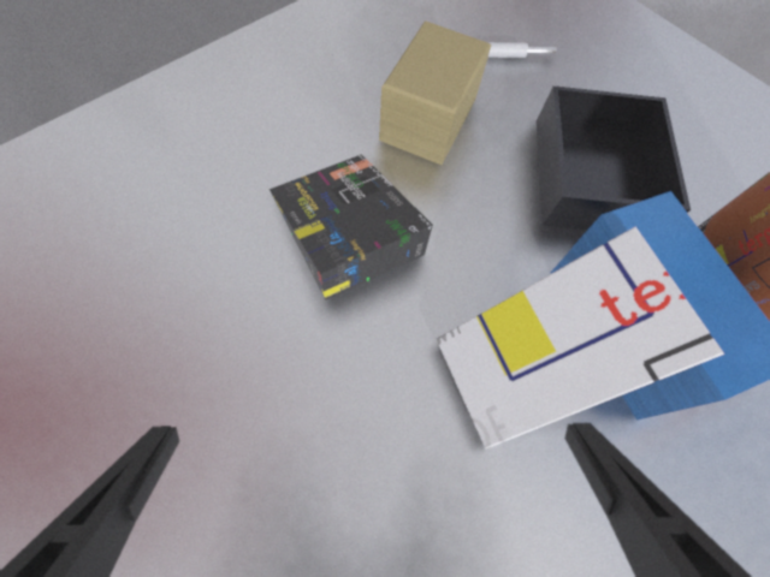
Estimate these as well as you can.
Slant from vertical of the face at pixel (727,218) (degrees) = 1
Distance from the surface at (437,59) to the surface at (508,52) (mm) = 73
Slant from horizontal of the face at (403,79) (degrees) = 0
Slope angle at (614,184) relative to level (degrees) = 0
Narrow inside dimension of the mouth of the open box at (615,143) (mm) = 51
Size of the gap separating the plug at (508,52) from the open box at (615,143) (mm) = 46
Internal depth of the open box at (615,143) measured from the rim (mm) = 21
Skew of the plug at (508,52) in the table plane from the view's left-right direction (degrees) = 2
